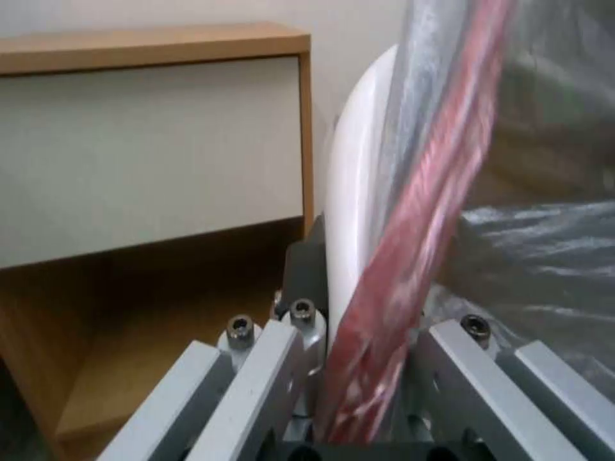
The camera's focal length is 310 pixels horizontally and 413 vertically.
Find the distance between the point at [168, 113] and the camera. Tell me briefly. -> The depth of the point at [168, 113] is 322 millimeters.
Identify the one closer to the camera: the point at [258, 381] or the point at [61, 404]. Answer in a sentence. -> Of the point at [61, 404] and the point at [258, 381], the one nearer the lens is the point at [258, 381].
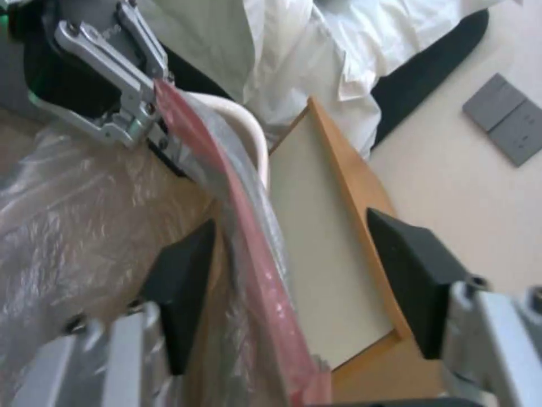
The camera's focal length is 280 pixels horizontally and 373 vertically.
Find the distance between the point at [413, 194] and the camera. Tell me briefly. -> The depth of the point at [413, 194] is 709 millimeters.
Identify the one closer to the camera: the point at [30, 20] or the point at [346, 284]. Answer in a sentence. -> Of the point at [346, 284] and the point at [30, 20], the one nearer the lens is the point at [30, 20].
